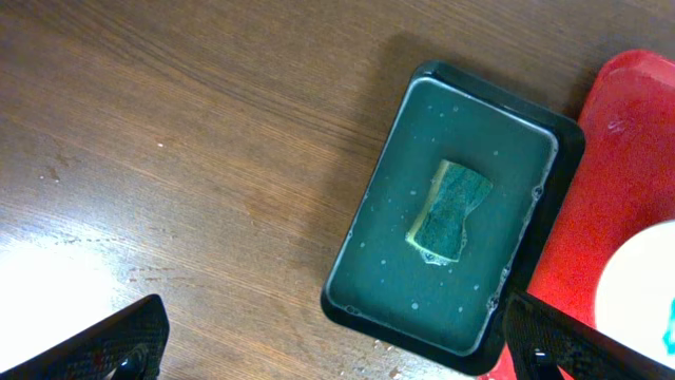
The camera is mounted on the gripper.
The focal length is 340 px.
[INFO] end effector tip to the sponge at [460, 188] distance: 28.1cm
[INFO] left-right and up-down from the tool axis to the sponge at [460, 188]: right by 12.3cm, down by 7.7cm
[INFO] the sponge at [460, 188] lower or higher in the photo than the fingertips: higher
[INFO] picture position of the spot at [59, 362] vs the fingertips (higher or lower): lower
